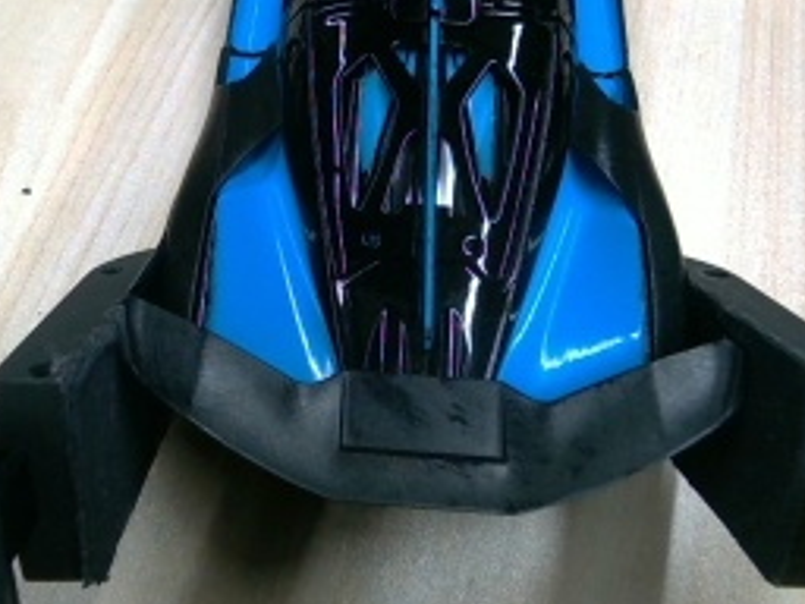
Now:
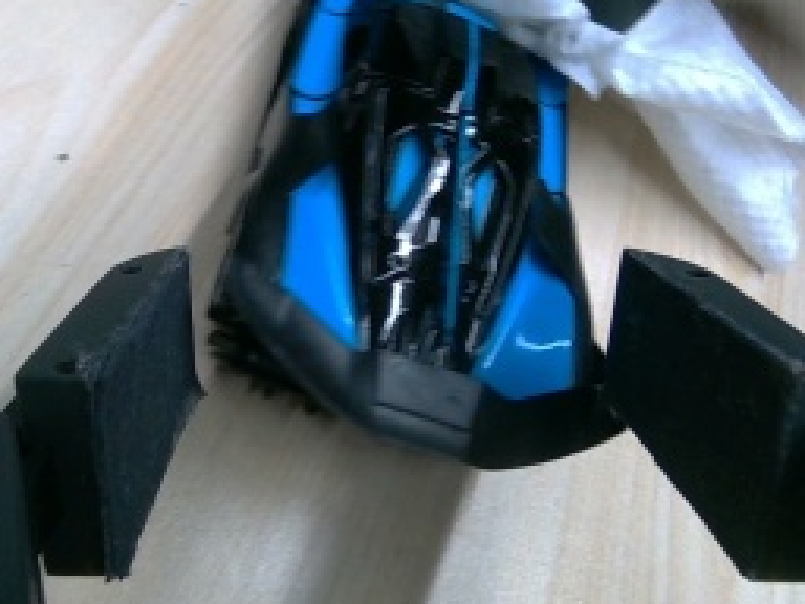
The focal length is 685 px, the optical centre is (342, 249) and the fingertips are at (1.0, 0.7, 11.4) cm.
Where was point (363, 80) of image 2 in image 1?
[298, 13]
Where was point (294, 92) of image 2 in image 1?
[230, 53]
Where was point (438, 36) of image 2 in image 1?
out of view
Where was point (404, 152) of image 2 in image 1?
[365, 91]
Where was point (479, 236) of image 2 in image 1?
[488, 172]
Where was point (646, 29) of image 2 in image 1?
out of view
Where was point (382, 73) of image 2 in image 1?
out of view
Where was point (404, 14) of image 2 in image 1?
out of view
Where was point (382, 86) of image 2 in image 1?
[337, 12]
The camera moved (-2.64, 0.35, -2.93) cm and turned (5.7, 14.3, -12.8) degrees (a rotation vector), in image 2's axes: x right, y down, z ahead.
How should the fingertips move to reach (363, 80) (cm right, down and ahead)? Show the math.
Match in image 1: (298, 13)
Lens distortion: small
With the camera's turn undone = (298, 13) rotated by (-5.7, -14.3, 12.8) degrees = (173, 56)
Shift in x = 173 − 363 = -190 px
Pixels from centre = 173 − 342 = -169 px
Depth = (focal length × move right − pixels from centre × move ahead) / shift = (685 × (-2.64) − (-169) × (-2.93)) / (-190) = (-1808.4 − 495.17) / (-190) = -2303.57 / (-190) = 12.1 cm
Right of the camera = (x − centre x) × depth / focal length = (363 − 342) × 12.1 / 685 = 0.4 cm
Down from the camera = (y − centre y) × depth / focal length = (80 − 249) × 12.1 / 685 = -3.0 cm
From the fingertips = (right, down, depth) − fingertips = (0.4, -3.0, 12.1) − (1.0, 0.7, 11.4) = (-0.6, -3.7, 0.7) cm
Would the fingertips close on that exact spot? no
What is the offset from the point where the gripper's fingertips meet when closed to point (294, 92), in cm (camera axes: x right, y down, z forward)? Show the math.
Match in image 1: (230, 53)
Lens distortion: small
With the camera's turn undone = (230, 53) rotated by (-5.7, -14.3, 12.8) degrees = (92, 74)
Shift in x = 92 − 294 = -202 px
Pixels from centre = 92 − 342 = -250 px
Depth = (focal length × move right − pixels from centre × move ahead) / shift = (685 × (-2.64) − (-250) × (-2.93)) / (-202) = (-1808.4 − 732.5) / (-202) = -2540.9 / (-202) = 12.6 cm
Right of the camera = (x − centre x) × depth / focal length = (294 − 342) × 12.6 / 685 = -0.9 cm
Down from the camera = (y − centre y) × depth / focal length = (92 − 249) × 12.6 / 685 = -2.9 cm
From the fingertips = (right, down, depth) − fingertips = (-0.9, -2.9, 12.6) − (1.0, 0.7, 11.4) = (-1.9, -3.6, 1.2) cm
Would the fingertips close on that exact spot? no
